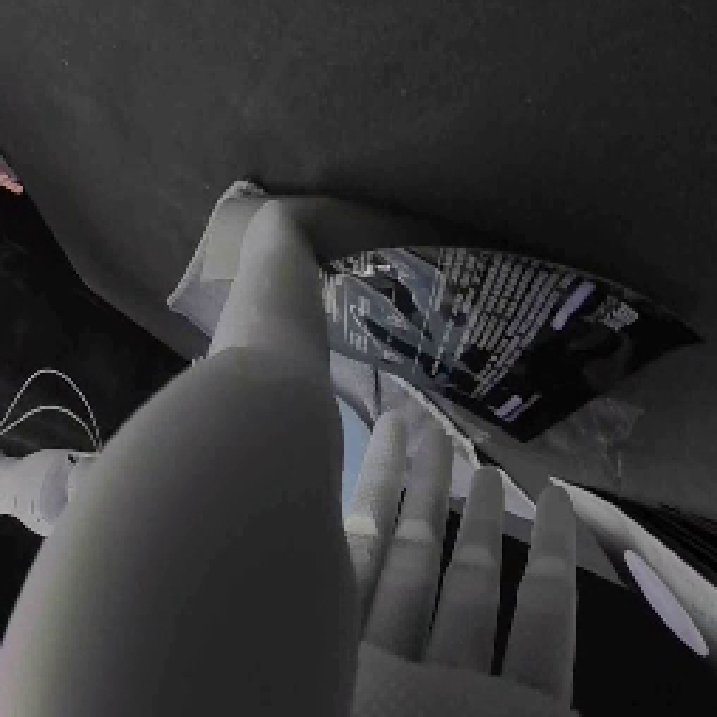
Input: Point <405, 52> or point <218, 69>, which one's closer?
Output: point <405, 52>
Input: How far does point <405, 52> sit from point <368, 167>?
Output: 0.04 m
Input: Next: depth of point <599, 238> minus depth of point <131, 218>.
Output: -0.15 m
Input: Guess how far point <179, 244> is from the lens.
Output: 0.24 m
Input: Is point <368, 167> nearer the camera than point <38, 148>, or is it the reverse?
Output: point <368, 167>
